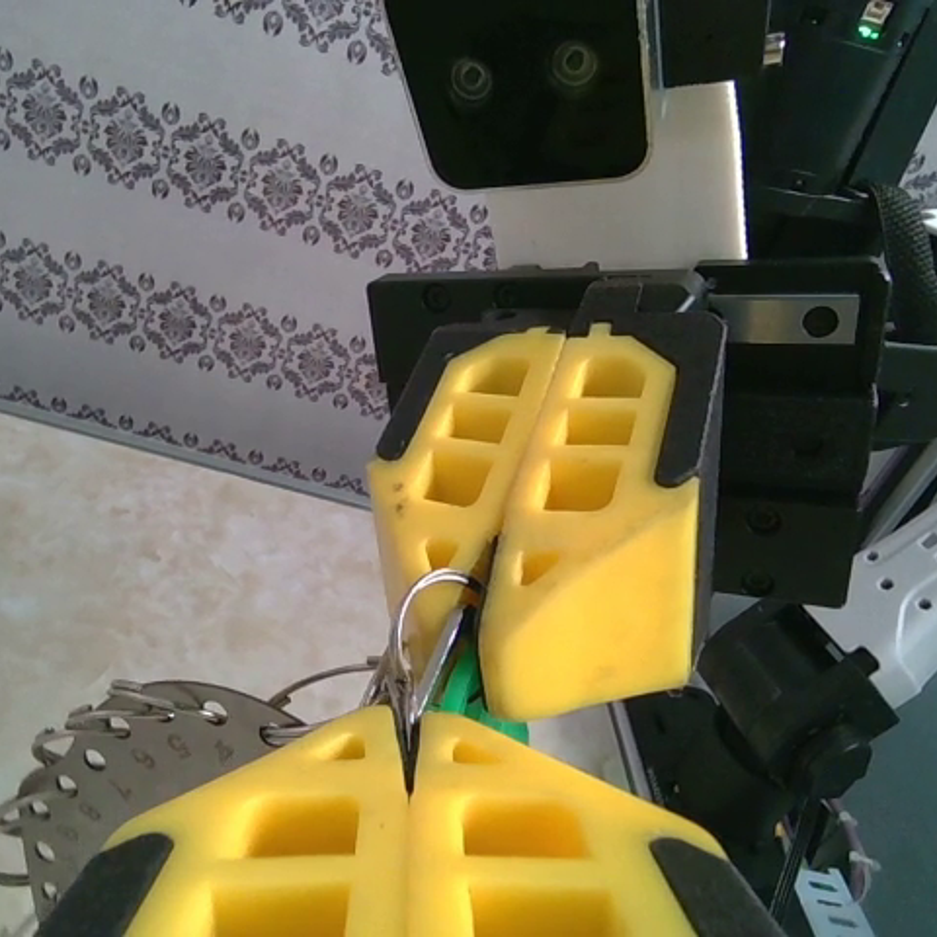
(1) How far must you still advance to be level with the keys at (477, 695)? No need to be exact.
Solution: 1 centimeter along the approach axis.
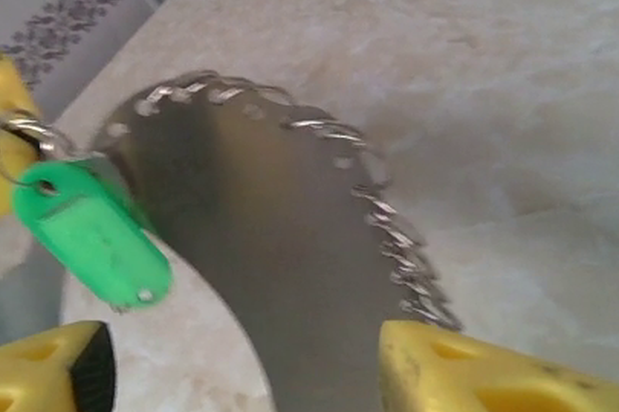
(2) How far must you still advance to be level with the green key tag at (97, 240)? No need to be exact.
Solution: 4 centimeters along the approach axis.
